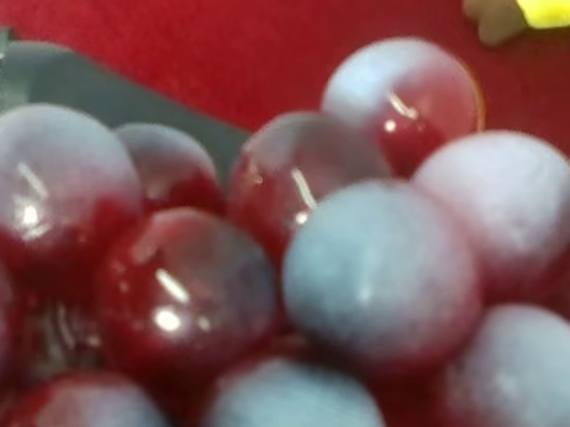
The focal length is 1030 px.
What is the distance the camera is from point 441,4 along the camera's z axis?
0.489 meters

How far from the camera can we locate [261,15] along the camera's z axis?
53.4cm

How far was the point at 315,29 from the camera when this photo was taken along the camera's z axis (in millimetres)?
515

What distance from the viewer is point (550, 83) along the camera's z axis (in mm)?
453

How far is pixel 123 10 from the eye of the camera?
0.578m

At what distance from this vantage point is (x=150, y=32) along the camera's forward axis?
563 mm

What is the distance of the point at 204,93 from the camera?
53.3 centimetres

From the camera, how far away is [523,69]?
461 mm

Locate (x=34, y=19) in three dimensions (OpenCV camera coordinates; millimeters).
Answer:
(-147, -114, 607)

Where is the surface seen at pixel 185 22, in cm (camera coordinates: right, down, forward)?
(-5.3, -10.1, 55.4)

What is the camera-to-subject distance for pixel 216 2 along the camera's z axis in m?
0.551

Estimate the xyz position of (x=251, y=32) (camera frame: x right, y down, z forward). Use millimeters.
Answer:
(-17, -91, 533)
